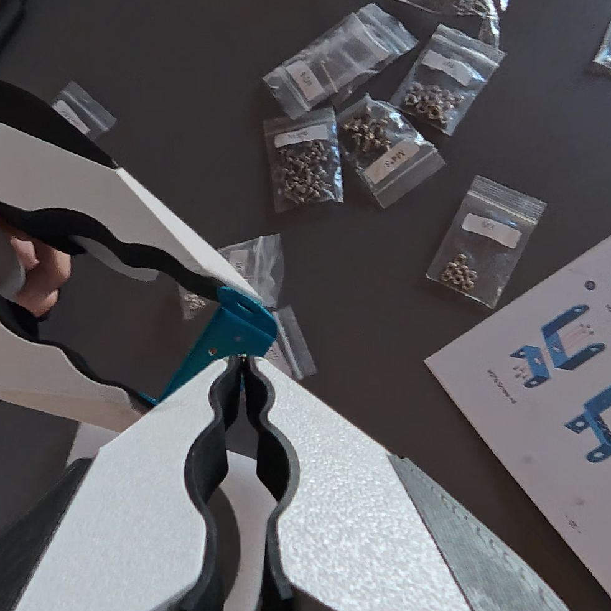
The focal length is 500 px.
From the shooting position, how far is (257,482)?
0.803 ft

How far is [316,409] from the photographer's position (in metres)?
0.109

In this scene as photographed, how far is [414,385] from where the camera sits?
0.272 m

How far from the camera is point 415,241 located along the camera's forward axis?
300 mm

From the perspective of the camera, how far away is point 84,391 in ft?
0.475

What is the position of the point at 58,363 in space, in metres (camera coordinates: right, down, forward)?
(-0.077, 0.019, 0.146)

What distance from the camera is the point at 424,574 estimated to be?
0.225 feet

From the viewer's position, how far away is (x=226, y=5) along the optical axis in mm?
352

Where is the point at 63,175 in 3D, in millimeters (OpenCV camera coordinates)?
(-79, -39, 165)

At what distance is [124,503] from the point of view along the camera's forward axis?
77 millimetres

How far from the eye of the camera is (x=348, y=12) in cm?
35.0
